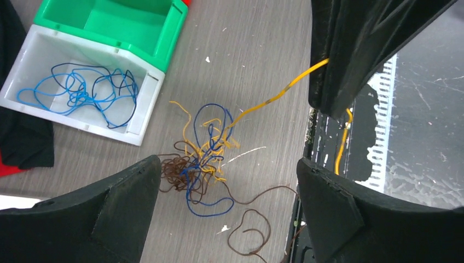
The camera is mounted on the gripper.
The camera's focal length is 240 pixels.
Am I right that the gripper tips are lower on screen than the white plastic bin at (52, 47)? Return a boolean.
True.
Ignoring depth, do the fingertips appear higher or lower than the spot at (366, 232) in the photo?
In the photo, the fingertips appear higher than the spot at (366, 232).
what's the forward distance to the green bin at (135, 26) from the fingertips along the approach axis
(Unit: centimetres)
It's 32.6 cm.
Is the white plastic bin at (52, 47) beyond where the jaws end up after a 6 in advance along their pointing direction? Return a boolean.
true
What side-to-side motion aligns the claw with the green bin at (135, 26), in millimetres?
Looks like 165 mm to the left.
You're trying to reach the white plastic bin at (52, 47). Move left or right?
Should be left.
